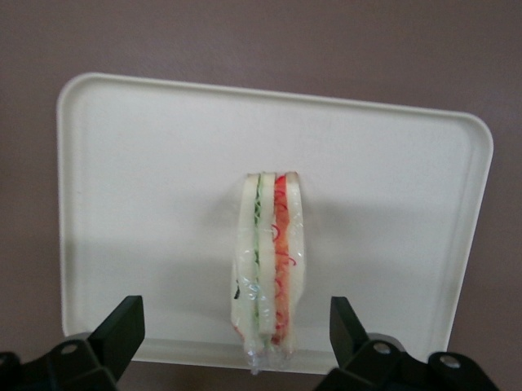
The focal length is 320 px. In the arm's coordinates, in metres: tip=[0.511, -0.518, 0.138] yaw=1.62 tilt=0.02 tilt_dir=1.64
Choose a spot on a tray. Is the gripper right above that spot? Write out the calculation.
Tray: at (148, 187)
Spot straight below the gripper: (244, 250)
Offset right in the image ≈ -0.088 m
Offset up in the image ≈ 0.043 m
Image right, in the arm's axes = (cos(yaw), sin(yaw)) = (cos(1.62), sin(1.62)) = (-0.049, 0.999)
Image up, in the arm's axes = (-sin(yaw), cos(yaw)) = (-0.999, -0.049)
Move = offset right × image right + offset up × image up = -0.088 × (-0.049, 0.999) + 0.043 × (-0.999, -0.049) = (-0.039, -0.090) m
New position = tip + move = (0.511, -0.518) + (-0.039, -0.090) = (0.472, -0.608) m
Distance to move = √((-0.039)² + (-0.090)²) = 0.098 m
Lined up (within 0.02 m)? 0.098 ≥ 0.02, so no
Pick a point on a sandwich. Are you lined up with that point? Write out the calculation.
Sandwich: at (268, 273)
Spot straight below the gripper: (244, 250)
Offset right in the image ≈ 0.018 m
Offset up in the image ≈ -0.016 m
Image right, in the arm's axes = (cos(yaw), sin(yaw)) = (cos(1.62), sin(1.62)) = (-0.049, 0.999)
Image up, in the arm's axes = (-sin(yaw), cos(yaw)) = (-0.999, -0.049)
Move = offset right × image right + offset up × image up = 0.018 × (-0.049, 0.999) + (-0.016) × (-0.999, -0.049) = (0.015, 0.019) m
New position = tip + move = (0.511, -0.518) + (0.015, 0.019) = (0.526, -0.499) m
Distance to move = √(0.015² + 0.019²) = 0.024 m
Lined up (within 0.02 m)? 0.024 ≥ 0.02, so no
